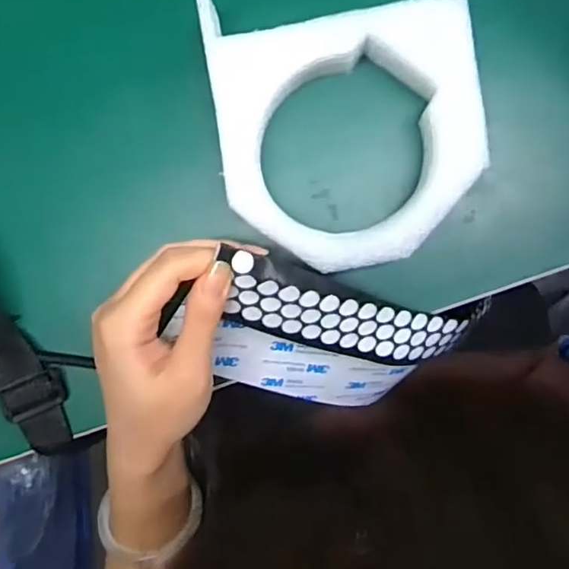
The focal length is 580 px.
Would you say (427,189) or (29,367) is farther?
(29,367)

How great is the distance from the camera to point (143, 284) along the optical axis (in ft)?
0.806

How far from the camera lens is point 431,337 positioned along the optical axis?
30.6 centimetres

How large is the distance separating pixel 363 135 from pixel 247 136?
67 millimetres

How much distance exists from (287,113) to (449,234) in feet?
0.351

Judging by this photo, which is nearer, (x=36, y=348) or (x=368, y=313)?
(x=368, y=313)

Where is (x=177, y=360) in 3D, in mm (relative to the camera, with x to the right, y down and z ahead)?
(-46, 33, 251)

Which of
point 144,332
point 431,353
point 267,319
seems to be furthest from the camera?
point 431,353

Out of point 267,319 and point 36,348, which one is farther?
point 36,348

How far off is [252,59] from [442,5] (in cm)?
9.0

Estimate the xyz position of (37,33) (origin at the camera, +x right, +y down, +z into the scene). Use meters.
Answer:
(-0.134, -0.137, 0.313)

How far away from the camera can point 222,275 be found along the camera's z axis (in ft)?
0.831

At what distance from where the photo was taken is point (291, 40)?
0.267 meters

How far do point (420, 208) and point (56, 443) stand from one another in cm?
23.8

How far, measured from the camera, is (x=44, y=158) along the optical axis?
31.8 cm

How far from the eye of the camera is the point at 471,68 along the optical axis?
0.264m

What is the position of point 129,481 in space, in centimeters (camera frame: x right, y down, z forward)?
(-7.8, 9.9, 29.1)

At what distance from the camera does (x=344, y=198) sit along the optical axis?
310 mm

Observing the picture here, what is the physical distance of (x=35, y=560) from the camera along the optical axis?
797mm

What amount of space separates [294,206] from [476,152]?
9.5cm

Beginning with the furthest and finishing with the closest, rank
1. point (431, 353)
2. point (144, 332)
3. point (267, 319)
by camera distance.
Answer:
point (431, 353), point (267, 319), point (144, 332)

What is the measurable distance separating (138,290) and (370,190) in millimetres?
137

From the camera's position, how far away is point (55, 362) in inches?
12.58
